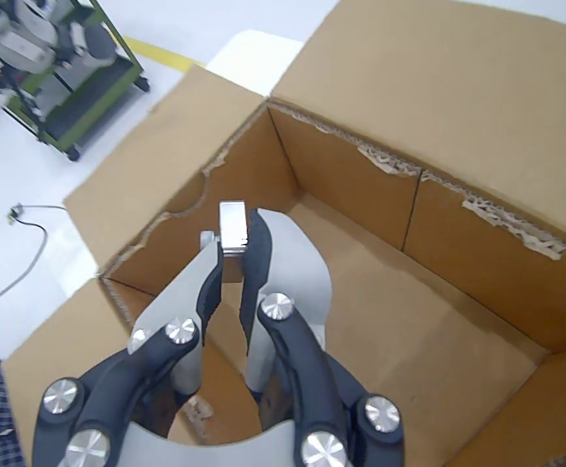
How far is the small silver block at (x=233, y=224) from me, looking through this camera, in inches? Around 5.0 inches.
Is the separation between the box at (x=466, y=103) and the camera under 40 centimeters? Yep.
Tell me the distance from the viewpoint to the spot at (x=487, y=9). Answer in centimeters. Around 22.8 centimeters.
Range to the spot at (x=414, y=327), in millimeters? Around 329 millimeters.
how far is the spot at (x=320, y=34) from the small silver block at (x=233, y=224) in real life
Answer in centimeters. Around 24.1 centimeters.
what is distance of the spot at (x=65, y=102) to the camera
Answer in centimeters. Around 159.4 centimeters.
